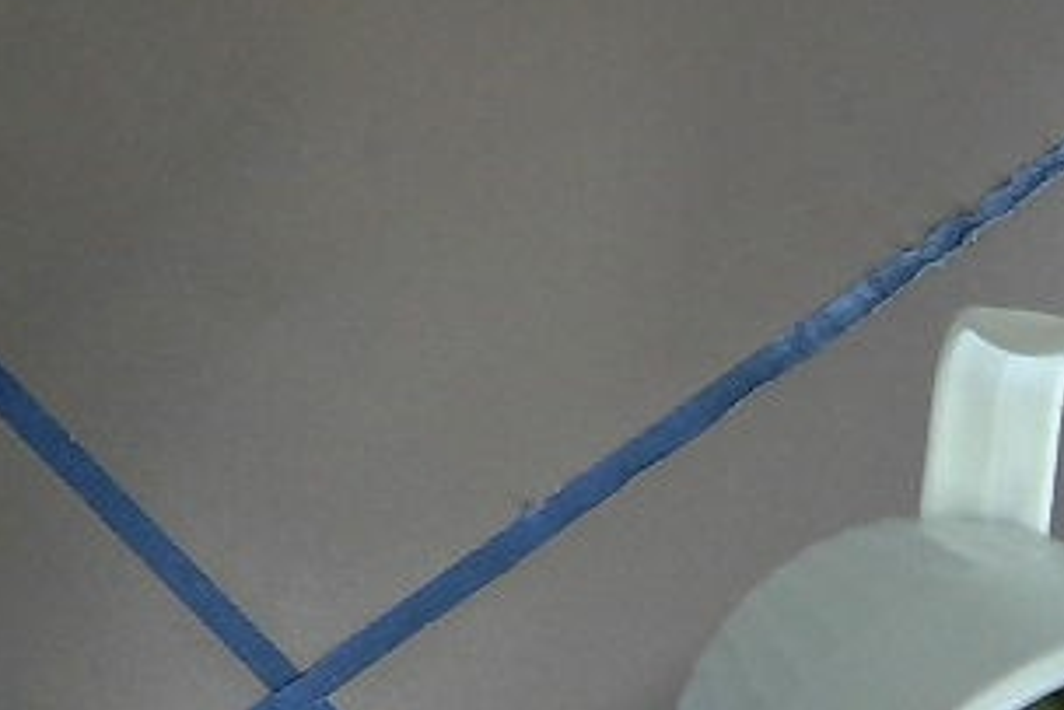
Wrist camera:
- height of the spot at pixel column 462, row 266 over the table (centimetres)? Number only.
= 0.0
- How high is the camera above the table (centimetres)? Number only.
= 39.9
